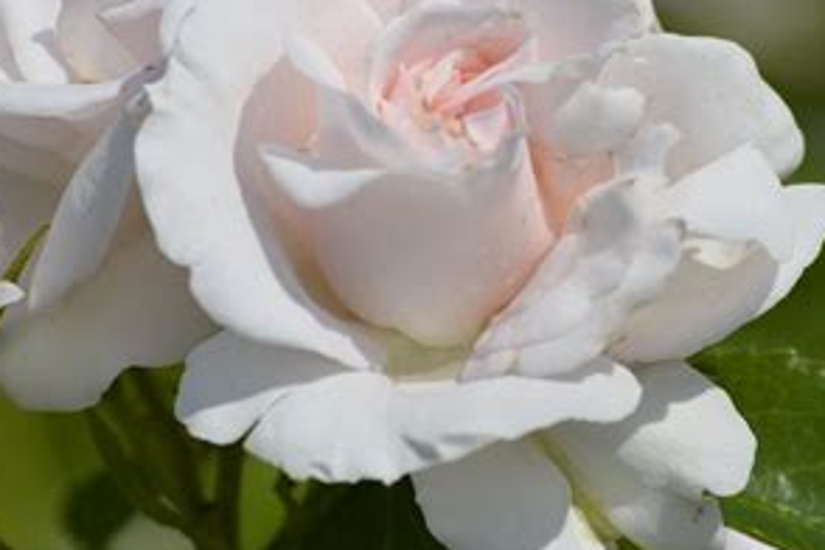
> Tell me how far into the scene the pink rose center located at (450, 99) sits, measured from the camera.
About 322 millimetres.
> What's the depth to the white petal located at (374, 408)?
About 311 millimetres.
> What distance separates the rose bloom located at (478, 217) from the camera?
About 319 millimetres.
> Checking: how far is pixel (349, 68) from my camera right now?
About 328 millimetres.
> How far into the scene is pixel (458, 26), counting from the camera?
About 326 millimetres.
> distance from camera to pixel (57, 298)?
About 329 millimetres.
